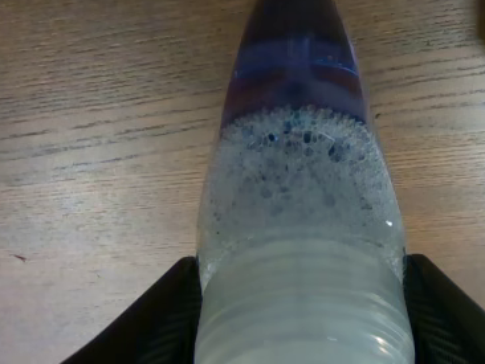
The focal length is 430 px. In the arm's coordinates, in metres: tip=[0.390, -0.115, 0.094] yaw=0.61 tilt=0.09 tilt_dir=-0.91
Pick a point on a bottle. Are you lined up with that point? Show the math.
Bottle: at (300, 179)
Spot straight below the gripper: (304, 78)
Offset right in the picture ≈ -0.001 m
Offset up in the picture ≈ 0.027 m (measured parallel to the ground, though from here the point appears below the landing spot)
Picture right, in the arm's axes = (cos(yaw), sin(yaw)) = (cos(0.61), sin(0.61)) = (0.820, 0.573)
Picture up, in the arm's axes = (-sin(yaw), cos(yaw)) = (-0.573, 0.820)
Move = offset right × picture right + offset up × picture up = -0.001 × (0.820, 0.573) + 0.027 × (-0.573, 0.820) = (-0.016, 0.022) m
Goal = tip + move = (0.390, -0.115) + (-0.016, 0.022) = (0.374, -0.093) m
Length of the move = √((-0.016)² + 0.022²) = 0.027 m
Lined up (within 0.02 m)? 0.027 ≥ 0.02, so no
